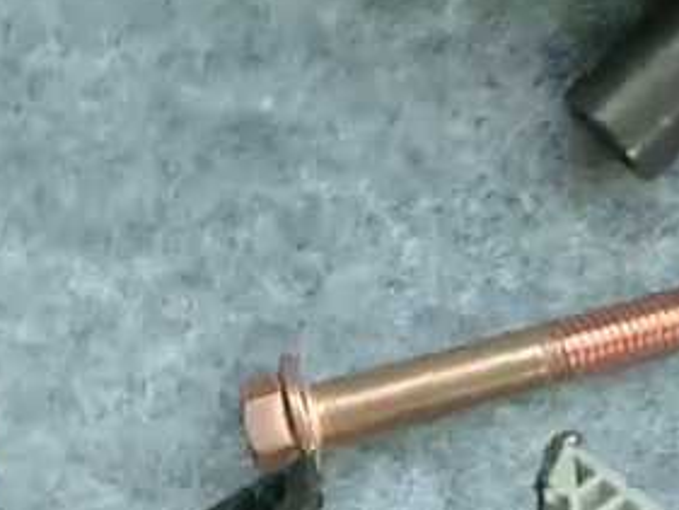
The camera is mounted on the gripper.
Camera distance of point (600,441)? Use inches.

Approximately 6.8in.

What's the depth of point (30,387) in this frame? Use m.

Approximately 0.171m.

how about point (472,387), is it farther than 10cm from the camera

Yes.

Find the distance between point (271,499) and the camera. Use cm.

Approximately 12.3cm.

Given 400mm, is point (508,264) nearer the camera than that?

Yes.

